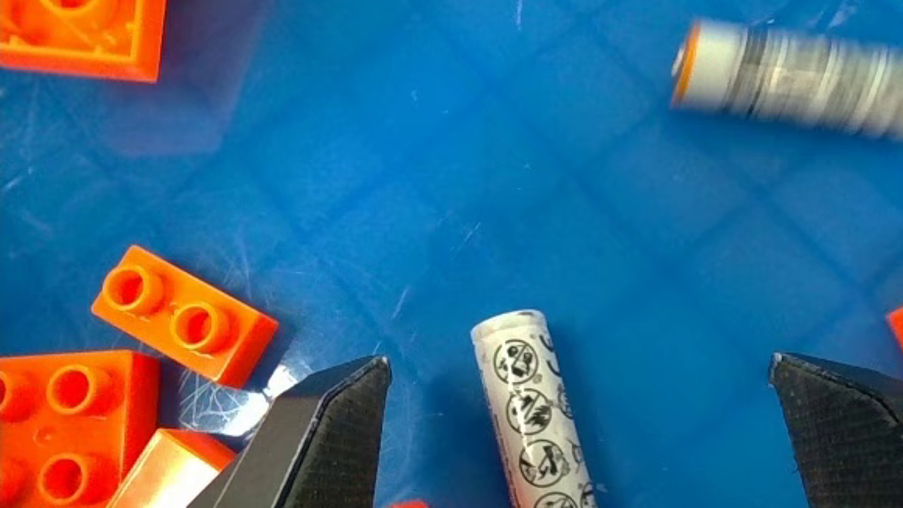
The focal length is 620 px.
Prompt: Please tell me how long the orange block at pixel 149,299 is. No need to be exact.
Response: 3 cm

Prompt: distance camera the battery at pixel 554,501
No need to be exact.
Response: 11 cm

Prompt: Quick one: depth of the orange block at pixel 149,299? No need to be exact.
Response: 11 cm

